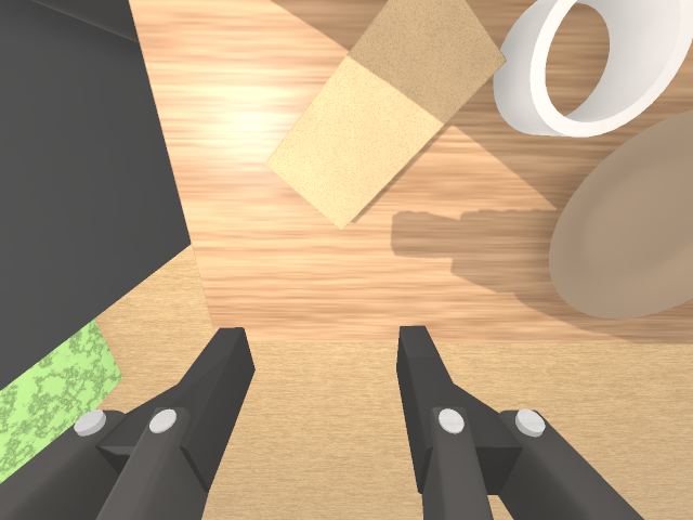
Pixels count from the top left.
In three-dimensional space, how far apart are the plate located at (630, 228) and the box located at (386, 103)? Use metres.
about 0.266 metres
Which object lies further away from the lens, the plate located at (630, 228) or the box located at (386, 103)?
the plate
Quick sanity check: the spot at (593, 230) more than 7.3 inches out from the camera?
yes
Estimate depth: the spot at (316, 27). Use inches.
about 7.8 inches
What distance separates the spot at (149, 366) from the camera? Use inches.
about 61.2 inches
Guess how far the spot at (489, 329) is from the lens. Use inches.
about 12.7 inches
